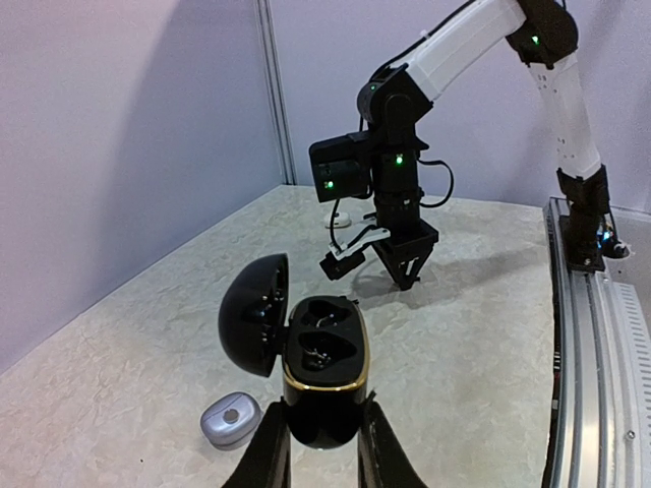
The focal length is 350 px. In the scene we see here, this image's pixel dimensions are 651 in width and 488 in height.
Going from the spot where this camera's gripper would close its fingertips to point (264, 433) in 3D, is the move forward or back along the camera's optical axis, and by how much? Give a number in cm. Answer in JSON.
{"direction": "back", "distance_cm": 1.8}

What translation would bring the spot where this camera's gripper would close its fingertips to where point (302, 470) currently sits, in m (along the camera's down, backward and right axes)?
(0.154, -0.169, -0.018)

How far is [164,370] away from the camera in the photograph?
0.388 m

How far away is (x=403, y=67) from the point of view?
33.0 centimetres

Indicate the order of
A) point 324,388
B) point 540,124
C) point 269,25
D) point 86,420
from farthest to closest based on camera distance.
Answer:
point 269,25 > point 540,124 > point 86,420 > point 324,388

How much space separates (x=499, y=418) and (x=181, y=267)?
1.892 feet

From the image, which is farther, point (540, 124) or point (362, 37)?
point (362, 37)

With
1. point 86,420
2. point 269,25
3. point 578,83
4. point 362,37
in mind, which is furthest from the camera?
point 269,25

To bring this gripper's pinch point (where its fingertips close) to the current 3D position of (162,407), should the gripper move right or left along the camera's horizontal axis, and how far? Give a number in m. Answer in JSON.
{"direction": "left", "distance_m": 0.184}

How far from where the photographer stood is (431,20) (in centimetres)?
64.7

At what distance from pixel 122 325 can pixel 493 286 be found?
56.8 centimetres

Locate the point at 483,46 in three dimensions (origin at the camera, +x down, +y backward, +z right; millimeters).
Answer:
(-222, -328, 185)

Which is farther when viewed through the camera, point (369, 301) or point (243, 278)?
point (369, 301)

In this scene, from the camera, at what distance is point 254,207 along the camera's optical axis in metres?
0.856

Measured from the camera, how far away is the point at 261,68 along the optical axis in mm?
876

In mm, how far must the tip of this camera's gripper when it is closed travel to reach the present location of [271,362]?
26

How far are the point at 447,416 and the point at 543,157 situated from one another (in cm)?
63.5

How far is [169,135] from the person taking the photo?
2.182 ft

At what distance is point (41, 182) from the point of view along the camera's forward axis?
441 mm

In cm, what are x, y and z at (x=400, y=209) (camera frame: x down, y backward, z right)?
(-3.4, -40.6, 9.2)

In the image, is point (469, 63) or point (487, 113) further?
point (487, 113)

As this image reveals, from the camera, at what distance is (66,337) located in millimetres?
458

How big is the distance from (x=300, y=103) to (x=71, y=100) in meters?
0.609

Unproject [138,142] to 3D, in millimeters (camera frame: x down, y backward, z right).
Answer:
(-190, -604, -364)

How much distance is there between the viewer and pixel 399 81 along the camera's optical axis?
0.332 meters

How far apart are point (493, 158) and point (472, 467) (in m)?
0.677

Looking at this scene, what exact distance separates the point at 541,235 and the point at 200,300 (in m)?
0.609
